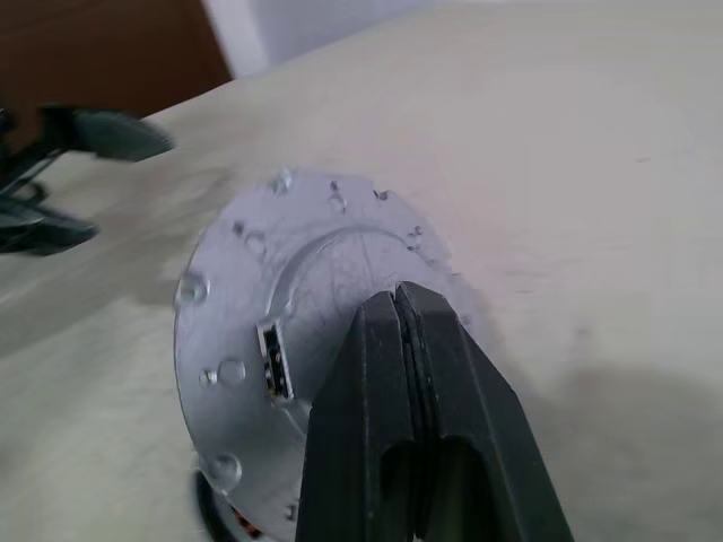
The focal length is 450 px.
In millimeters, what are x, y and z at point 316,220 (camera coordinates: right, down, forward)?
(-10, -12, 109)

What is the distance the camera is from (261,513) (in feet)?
0.280

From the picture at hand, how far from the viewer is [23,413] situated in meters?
0.220

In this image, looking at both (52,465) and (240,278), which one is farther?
(52,465)

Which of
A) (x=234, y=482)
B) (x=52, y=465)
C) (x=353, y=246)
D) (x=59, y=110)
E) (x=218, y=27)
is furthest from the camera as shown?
(x=218, y=27)

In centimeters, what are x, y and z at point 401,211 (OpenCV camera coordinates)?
(1.3, -1.7, 12.9)

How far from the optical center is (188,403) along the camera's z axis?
8.4 cm

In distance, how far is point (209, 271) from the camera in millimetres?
92

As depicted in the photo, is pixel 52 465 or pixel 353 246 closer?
pixel 353 246

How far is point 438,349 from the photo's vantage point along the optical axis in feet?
0.230

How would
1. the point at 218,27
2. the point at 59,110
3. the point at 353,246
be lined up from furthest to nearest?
the point at 218,27
the point at 59,110
the point at 353,246

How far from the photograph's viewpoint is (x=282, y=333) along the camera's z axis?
9.1 centimetres

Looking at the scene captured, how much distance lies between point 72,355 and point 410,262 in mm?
222

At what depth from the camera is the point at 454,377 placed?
0.066 metres

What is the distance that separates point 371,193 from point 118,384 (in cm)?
17.2

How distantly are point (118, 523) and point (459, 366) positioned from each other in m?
0.156

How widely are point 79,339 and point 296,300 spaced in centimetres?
22.1

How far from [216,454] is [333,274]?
0.044 meters

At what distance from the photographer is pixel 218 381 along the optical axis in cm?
8.7

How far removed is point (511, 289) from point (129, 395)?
0.598 feet

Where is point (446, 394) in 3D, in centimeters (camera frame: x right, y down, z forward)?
(1.3, 1.8, 6.4)

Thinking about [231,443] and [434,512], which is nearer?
[434,512]

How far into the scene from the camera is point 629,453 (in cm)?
13.2
